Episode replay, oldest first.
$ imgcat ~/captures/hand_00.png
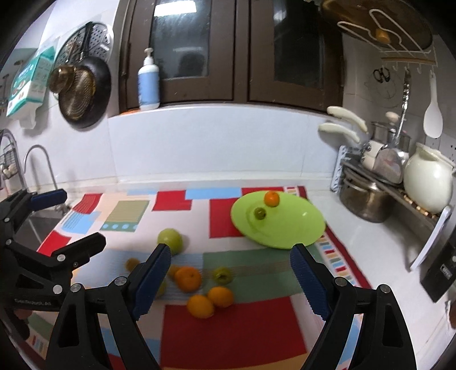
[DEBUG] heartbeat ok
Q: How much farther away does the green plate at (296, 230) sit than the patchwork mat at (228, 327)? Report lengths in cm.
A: Roughly 17.4 cm
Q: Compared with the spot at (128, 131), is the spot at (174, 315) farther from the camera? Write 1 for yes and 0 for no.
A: 0
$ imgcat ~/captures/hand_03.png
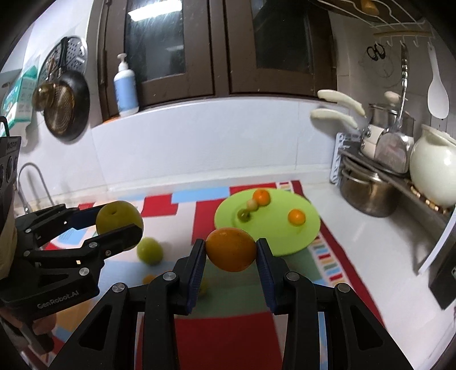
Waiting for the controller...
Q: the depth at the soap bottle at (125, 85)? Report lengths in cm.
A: Roughly 32.9 cm
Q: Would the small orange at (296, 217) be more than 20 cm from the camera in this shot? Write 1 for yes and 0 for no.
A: 1
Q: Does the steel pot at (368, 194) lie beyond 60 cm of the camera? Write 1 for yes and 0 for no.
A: 0
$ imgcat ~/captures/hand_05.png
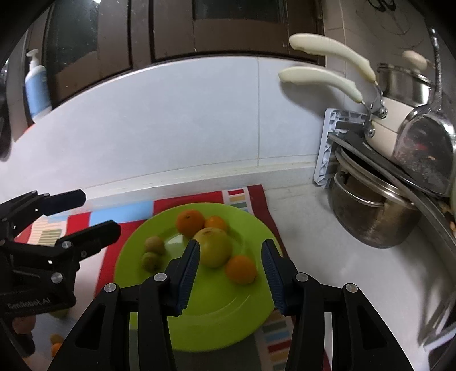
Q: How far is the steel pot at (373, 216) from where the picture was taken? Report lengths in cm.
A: Roughly 18.6 cm
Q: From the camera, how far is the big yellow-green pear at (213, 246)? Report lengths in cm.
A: Roughly 18.5 cm
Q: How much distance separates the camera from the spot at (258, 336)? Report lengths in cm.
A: Roughly 13.9 cm
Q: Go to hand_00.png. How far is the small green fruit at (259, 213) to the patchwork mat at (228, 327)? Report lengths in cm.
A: Roughly 25.1 cm
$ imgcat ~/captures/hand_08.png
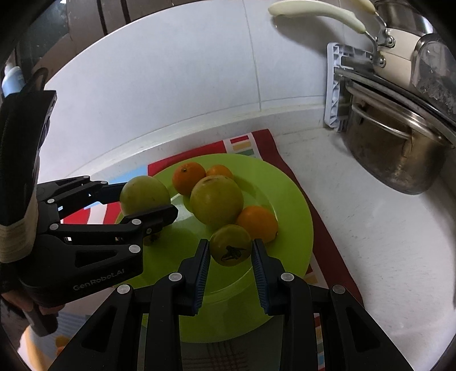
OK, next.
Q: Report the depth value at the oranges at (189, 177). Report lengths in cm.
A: Roughly 19.2 cm
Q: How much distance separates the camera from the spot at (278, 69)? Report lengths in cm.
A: Roughly 21.4 cm
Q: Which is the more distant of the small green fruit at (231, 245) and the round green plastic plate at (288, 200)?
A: The round green plastic plate
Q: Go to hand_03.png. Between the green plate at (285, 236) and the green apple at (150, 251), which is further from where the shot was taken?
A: The green plate
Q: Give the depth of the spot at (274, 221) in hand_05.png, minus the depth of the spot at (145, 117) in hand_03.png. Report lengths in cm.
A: -9.9 cm
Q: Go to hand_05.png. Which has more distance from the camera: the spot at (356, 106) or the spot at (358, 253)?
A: The spot at (356, 106)
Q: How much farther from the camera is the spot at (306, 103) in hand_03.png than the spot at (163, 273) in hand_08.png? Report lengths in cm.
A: 24.3 cm
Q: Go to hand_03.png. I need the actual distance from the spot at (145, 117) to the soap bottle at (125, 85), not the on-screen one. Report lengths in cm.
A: Roughly 11.5 cm
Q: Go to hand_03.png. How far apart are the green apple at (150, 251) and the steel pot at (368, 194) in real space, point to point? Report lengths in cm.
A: Roughly 48.2 cm
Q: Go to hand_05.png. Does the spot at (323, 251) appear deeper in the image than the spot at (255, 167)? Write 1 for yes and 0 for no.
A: 0
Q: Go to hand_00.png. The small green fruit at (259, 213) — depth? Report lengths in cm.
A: Roughly 38.5 cm
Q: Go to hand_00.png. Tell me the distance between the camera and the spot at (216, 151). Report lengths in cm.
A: Roughly 47.3 cm
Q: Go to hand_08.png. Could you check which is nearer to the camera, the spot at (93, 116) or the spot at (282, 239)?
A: The spot at (282, 239)
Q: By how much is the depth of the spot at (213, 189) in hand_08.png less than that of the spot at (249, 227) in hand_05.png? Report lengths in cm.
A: 9.8 cm
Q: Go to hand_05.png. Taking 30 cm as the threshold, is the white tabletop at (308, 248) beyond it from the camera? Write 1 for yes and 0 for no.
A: 0
